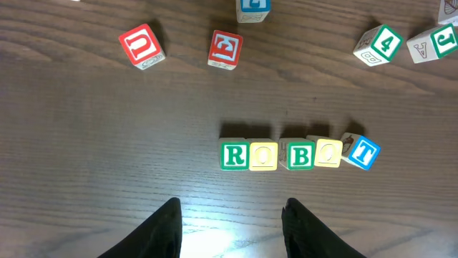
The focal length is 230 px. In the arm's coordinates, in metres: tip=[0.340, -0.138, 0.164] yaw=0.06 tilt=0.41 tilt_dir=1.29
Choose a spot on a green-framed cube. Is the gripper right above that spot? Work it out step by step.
Green-framed cube: at (234, 146)
Where the gripper would land: (208, 147)
Gap right in the image ≈ 0.024 m
Gap up in the image ≈ 0.006 m
Image right, in the arm's axes = (cos(yaw), sin(yaw)) = (cos(0.06), sin(0.06)) = (0.998, 0.060)
Image up, in the arm's axes = (-sin(yaw), cos(yaw)) = (-0.060, 0.998)
Move = gap right · image right + gap up · image up = 0.024 · (0.998, 0.060) + 0.006 · (-0.060, 0.998) = (0.024, 0.007) m
Target = tip + move = (0.340, -0.138) + (0.024, 0.007) = (0.364, -0.131) m
Length of the move = √(0.024² + 0.007²) = 0.025 m
Lined up (within 0.02 m)? 0.025 ≥ 0.02, so no
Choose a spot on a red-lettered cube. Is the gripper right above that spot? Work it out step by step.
Red-lettered cube: at (139, 40)
Where the gripper would land: (208, 147)
Gap right in the image ≈ -0.068 m
Gap up in the image ≈ 0.107 m
Image right, in the arm's axes = (cos(yaw), sin(yaw)) = (cos(0.06), sin(0.06)) = (0.998, 0.060)
Image up, in the arm's axes = (-sin(yaw), cos(yaw)) = (-0.060, 0.998)
Move = gap right · image right + gap up · image up = -0.068 · (0.998, 0.060) + 0.107 · (-0.060, 0.998) = (-0.074, 0.103) m
Target = tip + move = (0.340, -0.138) + (-0.074, 0.103) = (0.266, -0.035) m
Length of the move = √((-0.074)² + 0.103²) = 0.127 m
Lined up (within 0.02 m)? 0.127 ≥ 0.02, so no
